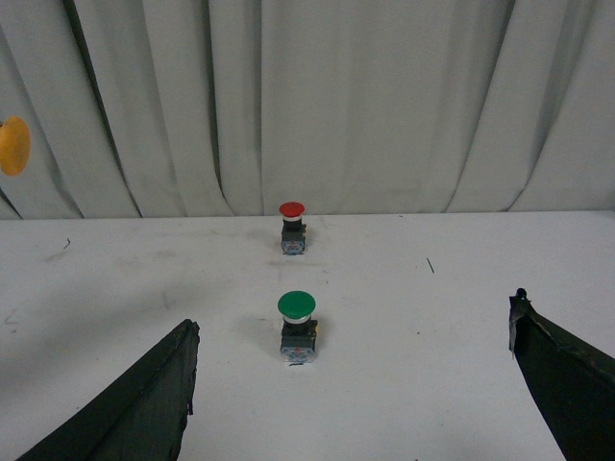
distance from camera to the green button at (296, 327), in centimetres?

Close to 38.5cm.

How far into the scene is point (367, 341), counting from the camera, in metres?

Point (367, 341) sits about 0.442m away.

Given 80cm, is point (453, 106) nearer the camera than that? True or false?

true

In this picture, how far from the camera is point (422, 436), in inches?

That's 13.6in.

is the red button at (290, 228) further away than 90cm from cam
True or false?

false

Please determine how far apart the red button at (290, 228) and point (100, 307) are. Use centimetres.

Straight line: 27.8cm.

